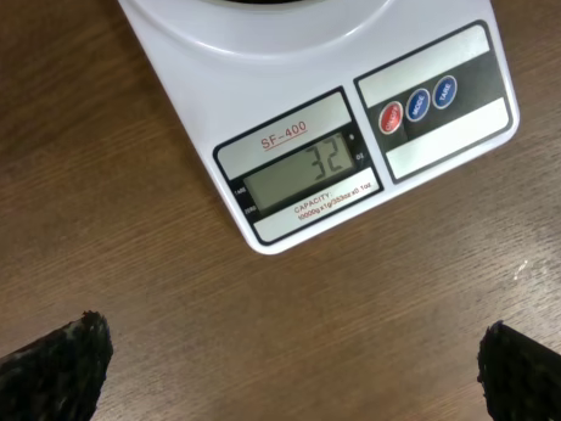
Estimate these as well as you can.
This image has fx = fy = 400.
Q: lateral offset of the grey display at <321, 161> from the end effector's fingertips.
0.01 metres to the right.
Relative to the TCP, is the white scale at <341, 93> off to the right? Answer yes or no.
Yes.
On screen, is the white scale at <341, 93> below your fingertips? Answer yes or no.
No.
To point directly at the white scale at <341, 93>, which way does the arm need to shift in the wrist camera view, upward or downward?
Up.
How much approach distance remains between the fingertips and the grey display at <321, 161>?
0.11 metres.
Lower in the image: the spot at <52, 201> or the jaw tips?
The jaw tips.
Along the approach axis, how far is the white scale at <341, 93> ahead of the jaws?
0.12 metres.
